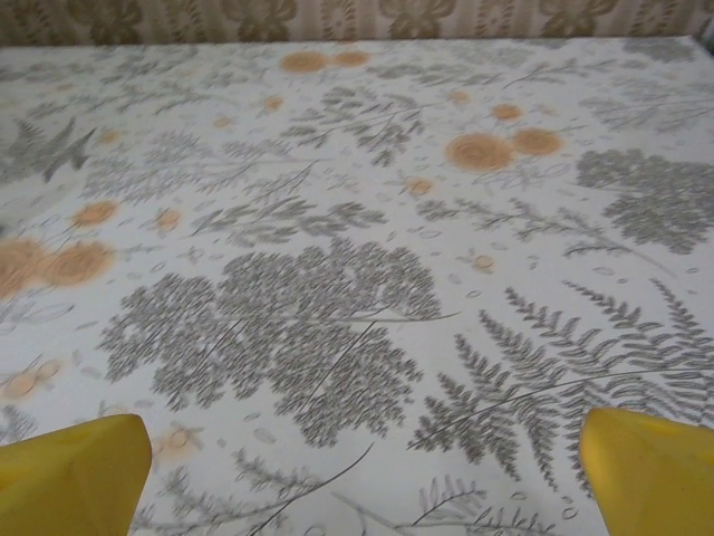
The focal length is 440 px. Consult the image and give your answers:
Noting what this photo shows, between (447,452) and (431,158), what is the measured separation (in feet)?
0.60

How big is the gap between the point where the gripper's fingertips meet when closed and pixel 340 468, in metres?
0.08

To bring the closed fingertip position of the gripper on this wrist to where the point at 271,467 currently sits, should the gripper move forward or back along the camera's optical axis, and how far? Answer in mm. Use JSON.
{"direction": "forward", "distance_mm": 67}

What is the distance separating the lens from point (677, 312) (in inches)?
7.84

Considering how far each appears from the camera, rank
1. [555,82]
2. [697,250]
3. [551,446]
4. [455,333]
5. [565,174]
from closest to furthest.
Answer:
[551,446]
[455,333]
[697,250]
[565,174]
[555,82]

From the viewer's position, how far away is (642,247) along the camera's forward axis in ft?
0.74

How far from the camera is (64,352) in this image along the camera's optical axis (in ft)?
0.63

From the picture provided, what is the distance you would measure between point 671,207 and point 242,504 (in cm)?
26.4

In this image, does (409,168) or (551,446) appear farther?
(409,168)

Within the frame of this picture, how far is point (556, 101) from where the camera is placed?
0.32 meters

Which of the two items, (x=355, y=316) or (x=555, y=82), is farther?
(x=555, y=82)

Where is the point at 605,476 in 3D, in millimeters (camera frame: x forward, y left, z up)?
(86, -49, -42)

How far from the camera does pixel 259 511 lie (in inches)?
5.93

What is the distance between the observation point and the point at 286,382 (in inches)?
7.15

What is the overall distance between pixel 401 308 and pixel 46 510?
0.15 m

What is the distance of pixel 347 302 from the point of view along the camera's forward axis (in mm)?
207

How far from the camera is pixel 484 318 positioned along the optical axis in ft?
0.66

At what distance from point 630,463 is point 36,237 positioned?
11.28 inches

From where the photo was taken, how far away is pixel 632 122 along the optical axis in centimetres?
30.0

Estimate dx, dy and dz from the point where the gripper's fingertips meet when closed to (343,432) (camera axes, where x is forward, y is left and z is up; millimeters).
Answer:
(75, 8, -28)

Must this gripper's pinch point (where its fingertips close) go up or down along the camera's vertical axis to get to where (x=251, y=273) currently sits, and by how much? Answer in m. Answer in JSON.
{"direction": "up", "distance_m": 0.033}

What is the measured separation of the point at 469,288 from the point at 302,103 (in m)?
0.20

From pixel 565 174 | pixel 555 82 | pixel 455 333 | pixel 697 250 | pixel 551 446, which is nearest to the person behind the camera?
pixel 551 446

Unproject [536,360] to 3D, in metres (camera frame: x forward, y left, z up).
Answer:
(0.185, -0.075, -0.039)

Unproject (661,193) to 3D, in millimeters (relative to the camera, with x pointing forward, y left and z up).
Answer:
(252, -176, 43)

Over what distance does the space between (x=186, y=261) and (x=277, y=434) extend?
10.7cm

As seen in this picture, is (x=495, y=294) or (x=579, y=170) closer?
(x=495, y=294)
